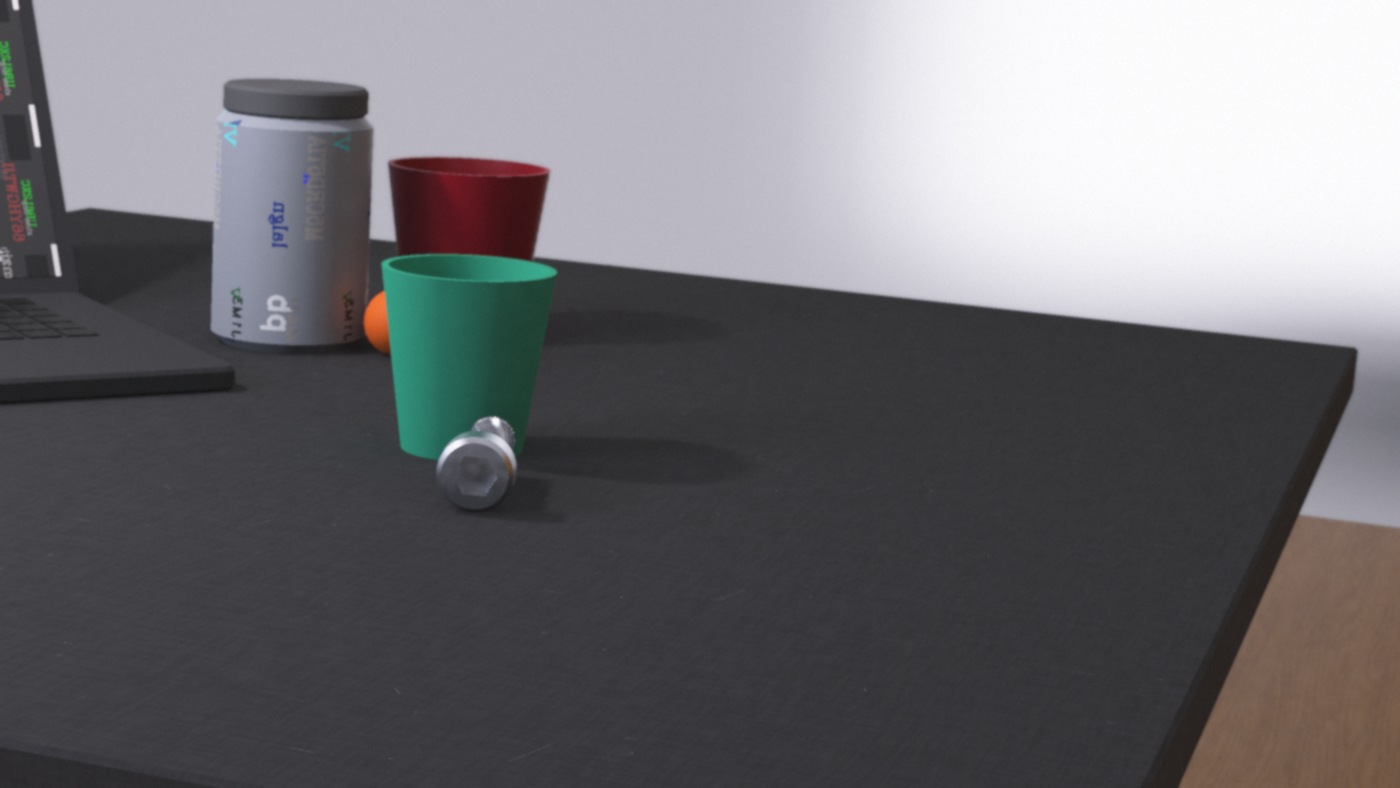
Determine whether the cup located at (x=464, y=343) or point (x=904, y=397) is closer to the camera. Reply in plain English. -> The cup located at (x=464, y=343).
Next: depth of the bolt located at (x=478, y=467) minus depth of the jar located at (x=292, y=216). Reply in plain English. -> Around -0.9 feet, I think.
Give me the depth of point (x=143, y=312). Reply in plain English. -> Around 4.6 feet.
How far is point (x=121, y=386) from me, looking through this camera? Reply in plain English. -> Point (x=121, y=386) sits about 3.9 feet away.
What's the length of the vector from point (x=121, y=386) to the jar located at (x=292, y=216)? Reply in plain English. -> About 0.5 feet.
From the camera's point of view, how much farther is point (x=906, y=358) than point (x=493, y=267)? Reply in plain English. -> 0.9 feet.
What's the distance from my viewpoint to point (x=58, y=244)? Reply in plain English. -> Estimated at 4.6 feet.
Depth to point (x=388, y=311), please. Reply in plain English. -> Looks like 3.6 feet.
